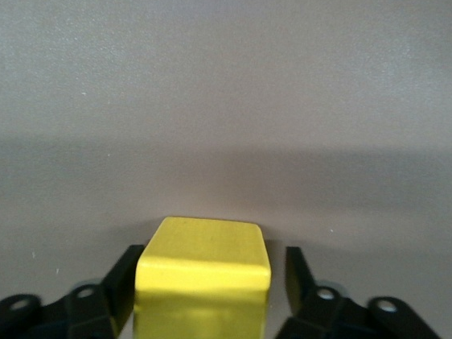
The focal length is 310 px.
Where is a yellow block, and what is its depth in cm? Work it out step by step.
Position in the image: (203, 279)
Edge pixels: (136, 278), (270, 278)
Size in pixels = 270 − 136 = 134 px
Actual size ≈ 5.0 cm
Depth = focal length × actual size ÷ size in pixels = 310 × 5.0 ÷ 134 = 11.6 cm
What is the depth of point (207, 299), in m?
0.115
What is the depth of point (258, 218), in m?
0.158
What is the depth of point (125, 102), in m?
0.149
